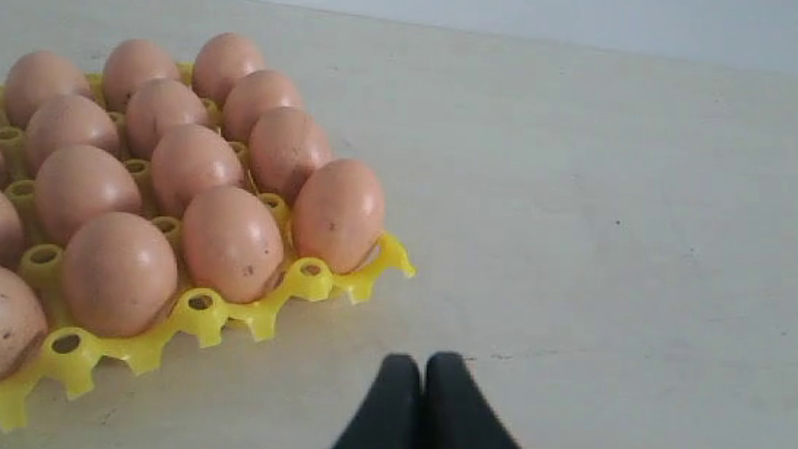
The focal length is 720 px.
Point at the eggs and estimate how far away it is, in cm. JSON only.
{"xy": [234, 239], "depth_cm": 29.1}
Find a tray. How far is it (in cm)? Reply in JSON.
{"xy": [316, 283], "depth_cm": 30.4}
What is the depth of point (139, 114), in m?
0.356
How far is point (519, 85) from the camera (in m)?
0.592
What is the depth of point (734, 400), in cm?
34.8
